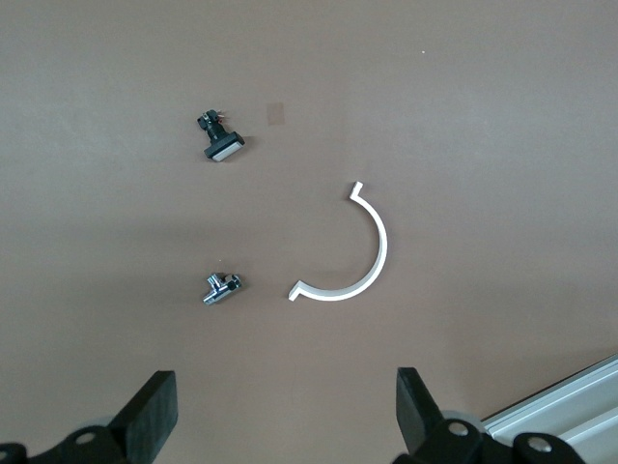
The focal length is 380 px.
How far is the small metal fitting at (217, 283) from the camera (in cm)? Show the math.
Real span ≈ 3.8 cm
Opposite edges: (211, 274), (225, 296)
Apparent span = √((225 − 211)² + (296 − 274)²) = 26 px
Depth = focal length × real span ÷ apparent span = 380 × 3.8 ÷ 26 = 55.5 cm
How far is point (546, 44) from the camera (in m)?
0.495
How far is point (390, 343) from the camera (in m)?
0.568
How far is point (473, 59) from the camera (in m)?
0.499
